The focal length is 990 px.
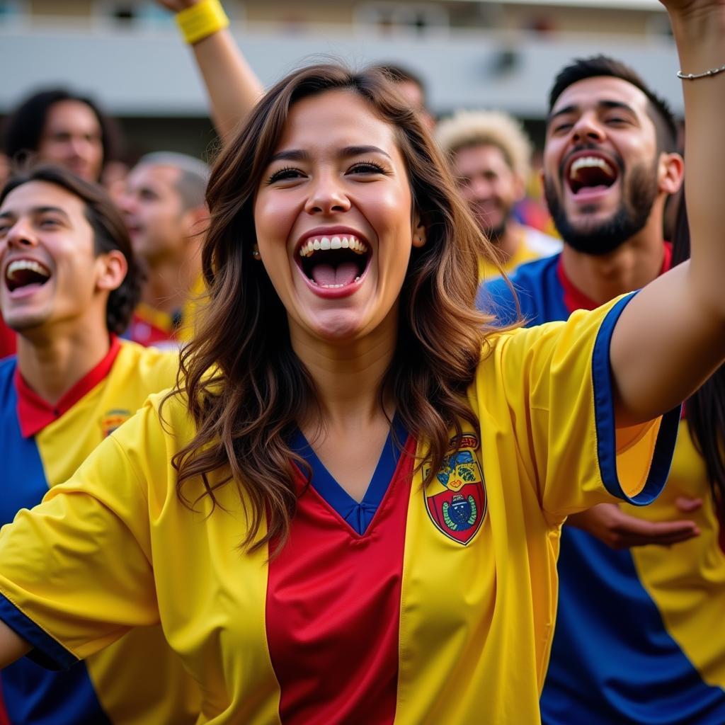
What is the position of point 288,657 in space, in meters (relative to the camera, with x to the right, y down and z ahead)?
(-0.15, 0.61, 2.05)

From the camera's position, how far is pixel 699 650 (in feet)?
9.10

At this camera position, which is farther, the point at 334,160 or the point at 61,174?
the point at 61,174

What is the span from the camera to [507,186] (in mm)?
6195

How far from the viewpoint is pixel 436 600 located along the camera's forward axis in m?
1.99

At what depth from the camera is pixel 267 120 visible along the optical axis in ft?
7.59

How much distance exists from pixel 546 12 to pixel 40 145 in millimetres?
23508

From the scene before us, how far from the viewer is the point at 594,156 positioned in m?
3.34

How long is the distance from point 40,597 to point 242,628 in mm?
448

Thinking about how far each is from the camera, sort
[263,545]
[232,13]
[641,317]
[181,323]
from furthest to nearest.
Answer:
[232,13]
[181,323]
[263,545]
[641,317]

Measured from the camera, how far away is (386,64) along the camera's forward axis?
2.89 m

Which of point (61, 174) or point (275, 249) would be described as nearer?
point (275, 249)

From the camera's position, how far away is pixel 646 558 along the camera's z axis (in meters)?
2.87

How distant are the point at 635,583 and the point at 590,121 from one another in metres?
1.54

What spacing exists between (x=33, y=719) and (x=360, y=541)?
1328mm

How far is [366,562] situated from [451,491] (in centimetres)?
24

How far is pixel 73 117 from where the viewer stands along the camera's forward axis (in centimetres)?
540

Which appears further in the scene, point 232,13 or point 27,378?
point 232,13

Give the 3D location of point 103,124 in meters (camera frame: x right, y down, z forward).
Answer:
(-1.48, -1.36, 5.63)

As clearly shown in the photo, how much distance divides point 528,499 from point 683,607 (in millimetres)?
970

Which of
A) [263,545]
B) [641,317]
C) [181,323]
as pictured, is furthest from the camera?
[181,323]

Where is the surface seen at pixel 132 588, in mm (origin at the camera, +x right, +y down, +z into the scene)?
(-525, 513, 2252)

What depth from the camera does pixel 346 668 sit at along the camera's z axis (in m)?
2.07
